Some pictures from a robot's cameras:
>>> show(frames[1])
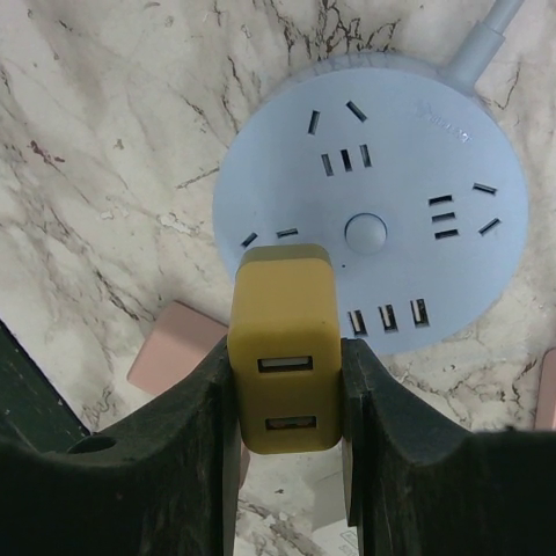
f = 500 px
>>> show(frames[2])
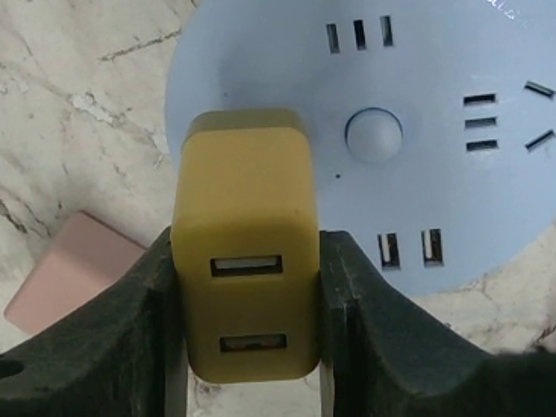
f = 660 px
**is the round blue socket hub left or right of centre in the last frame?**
Right.

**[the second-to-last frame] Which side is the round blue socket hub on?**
Right.

